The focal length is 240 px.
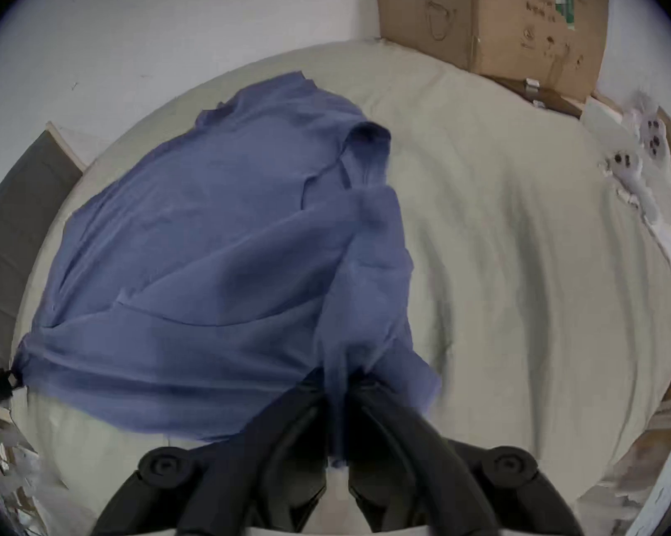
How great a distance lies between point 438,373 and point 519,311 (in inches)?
2.52

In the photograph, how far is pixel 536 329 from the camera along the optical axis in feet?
0.337

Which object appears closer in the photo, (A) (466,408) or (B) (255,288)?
(A) (466,408)

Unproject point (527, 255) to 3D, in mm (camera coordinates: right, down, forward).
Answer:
(130, -10, 125)

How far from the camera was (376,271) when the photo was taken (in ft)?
0.419

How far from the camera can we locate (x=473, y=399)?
0.094 m

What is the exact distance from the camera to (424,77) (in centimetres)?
29.4

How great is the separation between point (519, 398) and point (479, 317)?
0.053 meters

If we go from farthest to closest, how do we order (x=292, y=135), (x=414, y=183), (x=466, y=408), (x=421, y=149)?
1. (x=292, y=135)
2. (x=421, y=149)
3. (x=414, y=183)
4. (x=466, y=408)

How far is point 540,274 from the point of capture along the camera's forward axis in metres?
0.118

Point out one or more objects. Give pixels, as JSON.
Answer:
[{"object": "shirt", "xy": [204, 258]}]

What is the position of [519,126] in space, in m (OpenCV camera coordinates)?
(0.234, -0.183, 0.204)

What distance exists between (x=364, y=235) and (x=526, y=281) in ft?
0.358

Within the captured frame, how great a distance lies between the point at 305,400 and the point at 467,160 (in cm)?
21.6

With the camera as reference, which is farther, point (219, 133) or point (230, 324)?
point (219, 133)

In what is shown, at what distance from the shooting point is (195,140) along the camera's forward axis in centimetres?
27.7

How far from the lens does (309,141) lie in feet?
0.676

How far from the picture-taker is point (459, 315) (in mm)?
116
